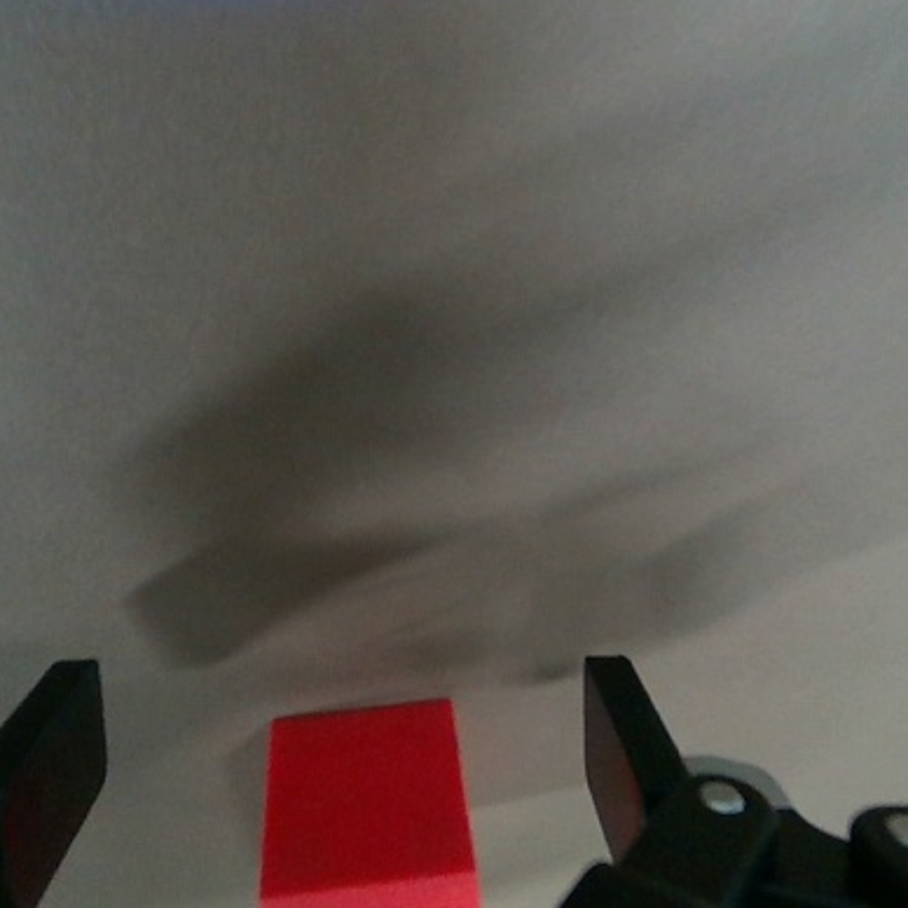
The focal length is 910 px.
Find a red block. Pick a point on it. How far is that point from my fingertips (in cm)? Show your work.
Where the fingertips would meet: pixel (344, 679), depth ≈ 16.4 cm
Red block: pixel (363, 824), depth ≈ 15.8 cm
Ahead = object depth − fingertip depth = 15.8 − 16.4 = -0.6 cm
Right of the fingertips ≈ 0.4 cm
Down from the fingertips ≈ 2.4 cm
Straight-line distance = √(ahead² + right² + down²) = √((-0.6)² + 0.4² + 2.4²) = 2.5 cm
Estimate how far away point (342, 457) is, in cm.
14.9
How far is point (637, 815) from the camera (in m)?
0.116
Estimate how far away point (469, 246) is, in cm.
13.2
